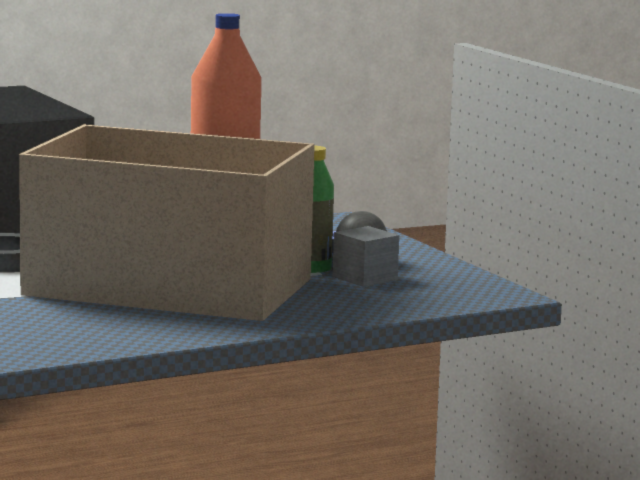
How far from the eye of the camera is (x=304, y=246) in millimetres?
2534

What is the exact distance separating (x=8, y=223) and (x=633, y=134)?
9.182ft

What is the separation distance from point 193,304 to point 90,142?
1.033 feet

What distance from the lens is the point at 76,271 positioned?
243.8 cm

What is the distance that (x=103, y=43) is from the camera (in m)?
6.12

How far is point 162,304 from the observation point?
7.931 ft

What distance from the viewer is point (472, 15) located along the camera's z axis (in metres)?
6.64

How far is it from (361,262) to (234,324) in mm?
236

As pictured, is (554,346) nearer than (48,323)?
No

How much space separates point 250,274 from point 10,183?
2855 millimetres

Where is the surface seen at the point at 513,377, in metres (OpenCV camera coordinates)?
(0.271, 0.192, 2.917)

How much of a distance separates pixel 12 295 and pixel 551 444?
0.81 m

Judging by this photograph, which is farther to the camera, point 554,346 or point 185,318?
point 554,346

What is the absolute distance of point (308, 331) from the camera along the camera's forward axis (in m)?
2.35

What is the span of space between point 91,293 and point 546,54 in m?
4.51

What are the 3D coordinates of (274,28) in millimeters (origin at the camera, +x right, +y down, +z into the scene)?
(-139, -644, 6348)

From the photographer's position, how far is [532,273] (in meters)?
2.85

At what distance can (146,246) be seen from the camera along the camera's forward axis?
7.895 feet

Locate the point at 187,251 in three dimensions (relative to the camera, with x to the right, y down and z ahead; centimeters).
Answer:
(-15.2, 1.3, 239.4)

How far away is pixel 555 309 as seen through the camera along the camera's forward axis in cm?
250.3
